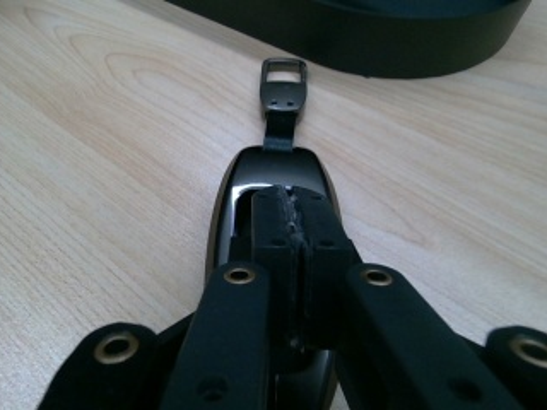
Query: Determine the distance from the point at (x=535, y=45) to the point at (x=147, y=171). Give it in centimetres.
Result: Approx. 20.6 centimetres
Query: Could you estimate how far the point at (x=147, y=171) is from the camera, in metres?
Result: Approx. 0.144 metres
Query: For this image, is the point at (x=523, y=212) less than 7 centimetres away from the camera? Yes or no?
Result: No
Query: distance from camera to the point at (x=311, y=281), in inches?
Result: Approx. 3.0 inches
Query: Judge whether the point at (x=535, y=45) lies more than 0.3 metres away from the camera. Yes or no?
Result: No
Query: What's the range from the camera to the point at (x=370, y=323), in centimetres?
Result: Approx. 6.3 centimetres
